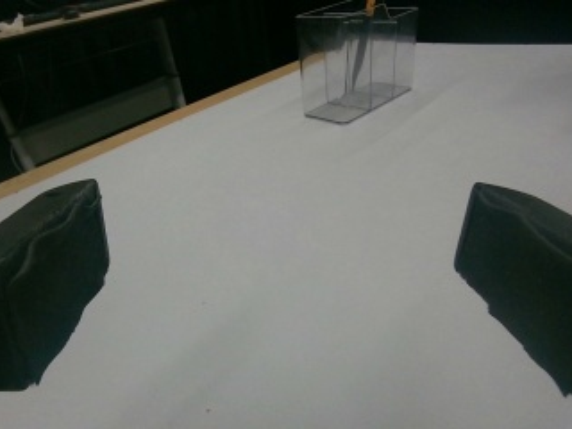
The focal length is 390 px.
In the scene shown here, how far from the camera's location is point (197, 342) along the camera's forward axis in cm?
19.3

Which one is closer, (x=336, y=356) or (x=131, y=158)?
(x=336, y=356)

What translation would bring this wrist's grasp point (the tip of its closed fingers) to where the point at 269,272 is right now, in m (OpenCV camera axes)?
(-0.011, 0.032, 0.119)

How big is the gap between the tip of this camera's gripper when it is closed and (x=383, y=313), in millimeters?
110

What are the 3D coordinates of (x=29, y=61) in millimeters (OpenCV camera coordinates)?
(-991, -592, 1413)

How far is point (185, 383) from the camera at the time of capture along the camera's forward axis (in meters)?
0.17

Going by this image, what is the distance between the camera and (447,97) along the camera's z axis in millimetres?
438

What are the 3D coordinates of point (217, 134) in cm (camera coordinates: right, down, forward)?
(-7.7, -8.8, 42.4)

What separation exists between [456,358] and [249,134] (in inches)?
11.90

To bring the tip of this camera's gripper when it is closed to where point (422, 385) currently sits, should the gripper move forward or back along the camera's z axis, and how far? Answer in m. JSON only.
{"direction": "forward", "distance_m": 0.054}

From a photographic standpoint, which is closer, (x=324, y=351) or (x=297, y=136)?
(x=324, y=351)

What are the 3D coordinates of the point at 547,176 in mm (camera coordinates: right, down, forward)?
(184, -27, 288)

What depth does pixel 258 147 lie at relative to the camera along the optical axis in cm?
38.4

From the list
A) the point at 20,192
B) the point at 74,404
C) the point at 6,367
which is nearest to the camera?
the point at 6,367

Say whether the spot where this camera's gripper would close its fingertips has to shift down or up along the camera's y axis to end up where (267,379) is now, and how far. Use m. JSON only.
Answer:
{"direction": "down", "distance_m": 0.072}

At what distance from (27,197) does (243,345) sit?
0.29 meters

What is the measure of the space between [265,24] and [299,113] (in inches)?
46.49

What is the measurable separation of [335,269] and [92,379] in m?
0.14

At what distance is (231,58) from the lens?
2553 millimetres

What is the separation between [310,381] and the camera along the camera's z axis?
17.1 cm

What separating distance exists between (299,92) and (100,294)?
0.38 metres

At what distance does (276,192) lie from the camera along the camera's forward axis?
0.31 meters

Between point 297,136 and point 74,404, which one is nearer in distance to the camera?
point 74,404

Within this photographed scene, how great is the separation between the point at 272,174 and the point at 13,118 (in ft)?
5.02

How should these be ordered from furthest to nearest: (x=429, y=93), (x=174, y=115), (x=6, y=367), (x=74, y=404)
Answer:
1. (x=174, y=115)
2. (x=429, y=93)
3. (x=74, y=404)
4. (x=6, y=367)

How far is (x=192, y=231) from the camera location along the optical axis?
0.901 ft

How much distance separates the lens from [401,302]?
0.20 meters
